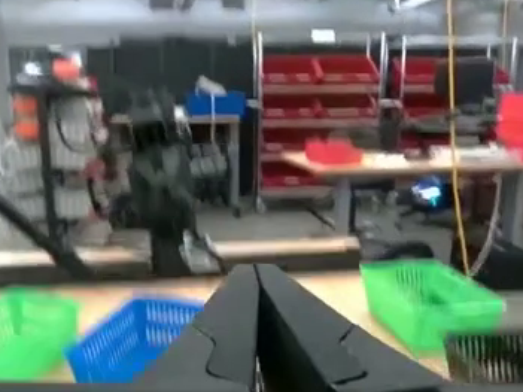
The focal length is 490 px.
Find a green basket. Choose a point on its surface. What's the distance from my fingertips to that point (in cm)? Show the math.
Where the fingertips would meet: at (254, 285), depth: about 10.9 cm
Green basket: at (467, 309), depth: about 53.2 cm
Ahead = object depth - fingertip depth = 53.2 - 10.9 = 42.3 cm
Right of the fingertips: about 27.7 cm
Down from the fingertips: about 9.9 cm
Total distance = sqrt(ahead^2 + right^2 + down^2) = sqrt(42.3^2 + 27.7^2 + 9.9^2) = 51.5 cm
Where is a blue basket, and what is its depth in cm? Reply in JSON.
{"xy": [136, 333], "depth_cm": 56.3}
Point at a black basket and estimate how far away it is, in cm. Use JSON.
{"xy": [504, 356], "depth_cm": 48.3}
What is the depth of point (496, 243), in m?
3.151
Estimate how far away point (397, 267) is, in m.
0.671
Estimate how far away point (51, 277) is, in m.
0.758
